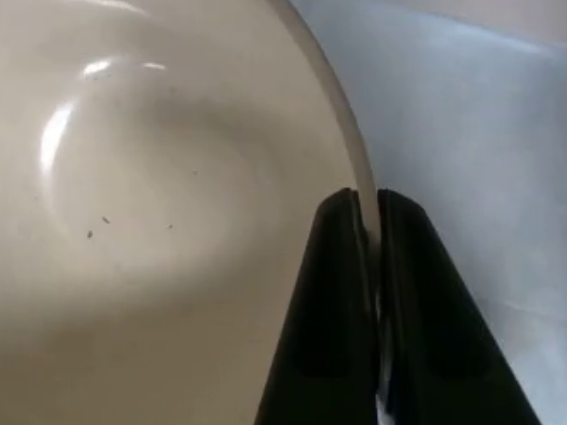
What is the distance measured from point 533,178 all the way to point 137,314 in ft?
1.556

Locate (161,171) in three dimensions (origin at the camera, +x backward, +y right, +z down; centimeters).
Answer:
(-17.4, -3.6, -1.2)

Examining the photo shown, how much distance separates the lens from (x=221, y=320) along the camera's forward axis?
0.172 m

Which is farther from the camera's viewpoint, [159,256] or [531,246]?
[531,246]

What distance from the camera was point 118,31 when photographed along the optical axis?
0.530 ft

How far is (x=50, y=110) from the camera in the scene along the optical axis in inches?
6.96

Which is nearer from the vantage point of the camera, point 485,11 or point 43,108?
point 43,108

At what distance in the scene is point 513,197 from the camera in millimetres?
552

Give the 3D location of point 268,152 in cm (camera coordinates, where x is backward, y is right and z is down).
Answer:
(-15.8, -0.3, -1.7)

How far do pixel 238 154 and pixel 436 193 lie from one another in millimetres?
439

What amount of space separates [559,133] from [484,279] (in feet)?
0.542

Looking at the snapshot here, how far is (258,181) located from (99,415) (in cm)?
8.5

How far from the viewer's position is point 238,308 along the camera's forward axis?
16.9cm

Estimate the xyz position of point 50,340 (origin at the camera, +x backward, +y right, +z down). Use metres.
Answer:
(-0.181, -0.072, 0.040)

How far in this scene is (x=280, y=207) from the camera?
0.526 feet

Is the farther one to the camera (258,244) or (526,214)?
(526,214)

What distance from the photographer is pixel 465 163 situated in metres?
0.555

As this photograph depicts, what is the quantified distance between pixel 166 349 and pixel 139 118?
71mm

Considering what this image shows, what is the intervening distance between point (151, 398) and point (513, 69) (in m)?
0.486

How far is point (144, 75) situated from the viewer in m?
0.167

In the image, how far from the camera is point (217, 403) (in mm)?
163
